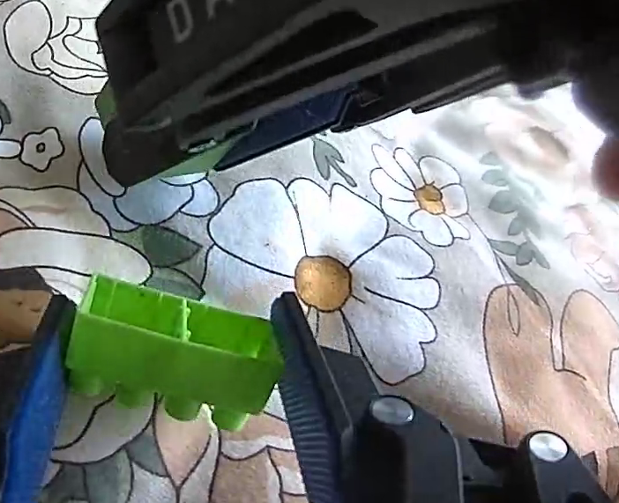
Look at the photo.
larger camera distance the spot at column 108, row 294 or the spot at column 420, row 152: spot at column 420, row 152
depth of the spot at column 124, row 306 (centimeters): 10.9
the spot at column 491, row 229 camera range (centimeters): 22.0
the spot at column 339, row 421 z-depth (centimeters): 8.6
estimated 3D distance, the spot at column 518, row 295 to the spot at column 329, row 357 (centimeters): 12.6
camera range to the spot at column 518, row 295 (centimeters): 20.2
sensor-to-spot at column 329, row 357 distance (centimeters): 10.3
